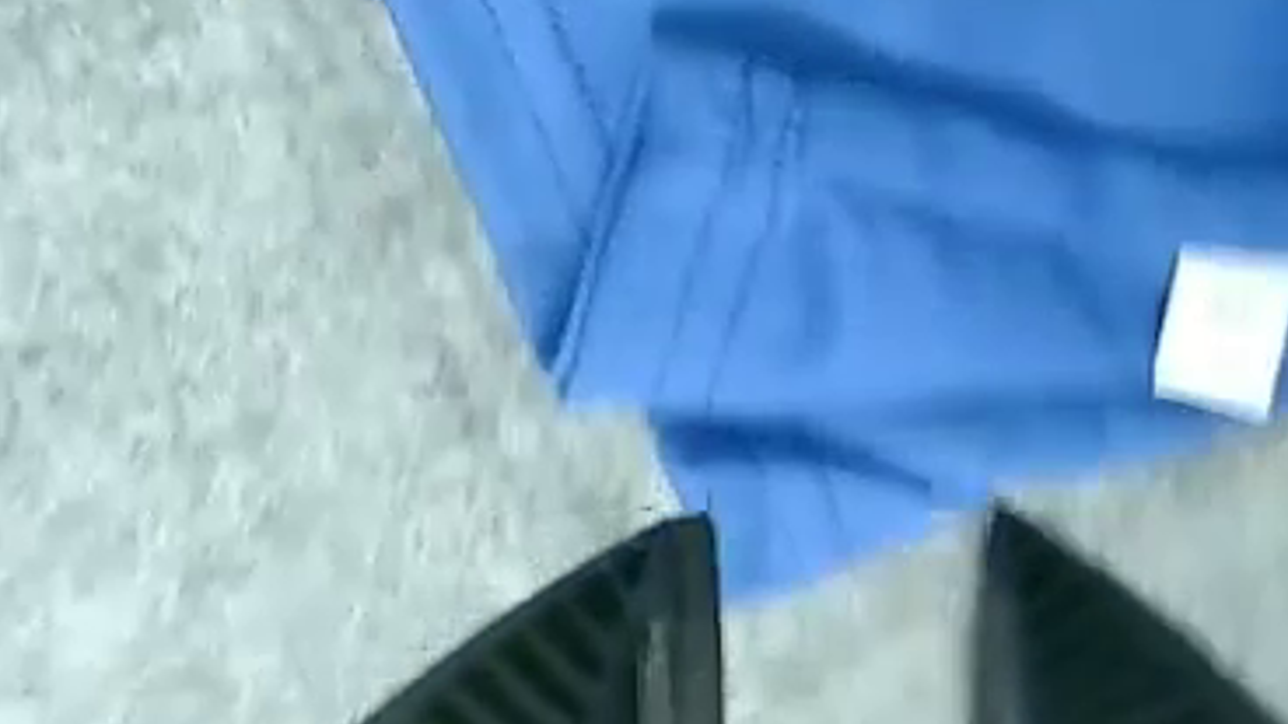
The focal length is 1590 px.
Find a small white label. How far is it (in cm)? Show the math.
Pixel: (1226, 320)
Edge pixels: (1162, 315), (1286, 340)
Size in the image = sqrt((1286 - 1162)^2 + (340 - 315)^2) = 126 px
True size: about 1.6 cm
Distance from the camera = focal length * true size / size in the image = 1590 * 1.6 / 126 = 20.2 cm
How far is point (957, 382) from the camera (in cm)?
19.9
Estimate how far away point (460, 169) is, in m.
0.18
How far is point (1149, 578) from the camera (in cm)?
21.9
